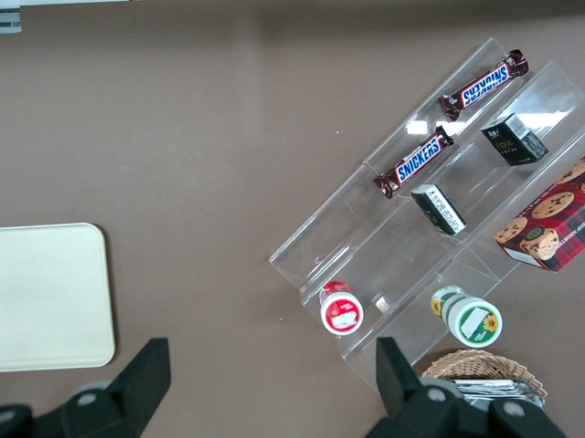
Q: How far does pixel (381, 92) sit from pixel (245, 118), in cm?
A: 23.3cm.
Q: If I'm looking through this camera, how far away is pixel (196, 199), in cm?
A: 61.7cm.
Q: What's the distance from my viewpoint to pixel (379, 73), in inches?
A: 23.9in.
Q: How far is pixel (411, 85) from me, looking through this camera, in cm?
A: 61.1cm.
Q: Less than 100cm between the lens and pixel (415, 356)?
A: Yes.
